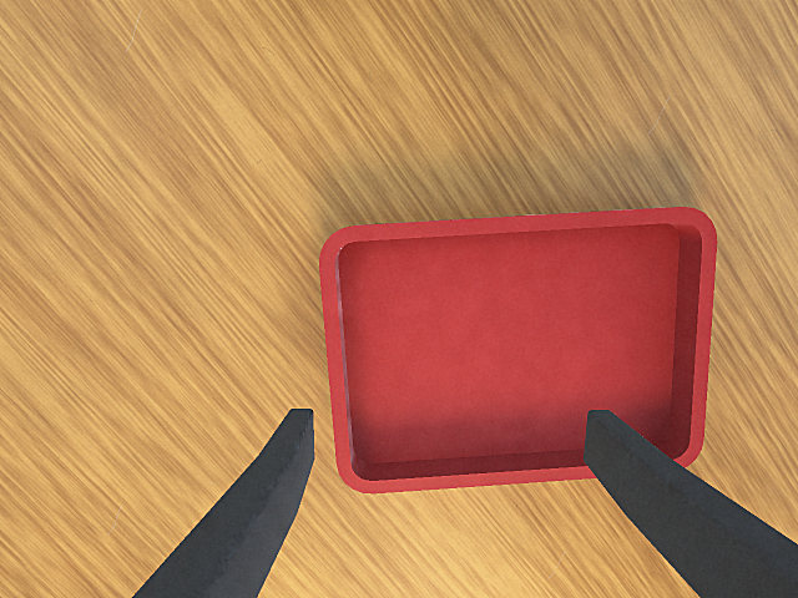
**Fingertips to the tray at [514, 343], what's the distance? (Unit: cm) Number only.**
12.0

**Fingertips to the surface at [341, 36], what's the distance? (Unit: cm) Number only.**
18.5

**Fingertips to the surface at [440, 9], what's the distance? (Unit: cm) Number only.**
19.1

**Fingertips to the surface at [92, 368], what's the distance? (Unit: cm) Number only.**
20.3

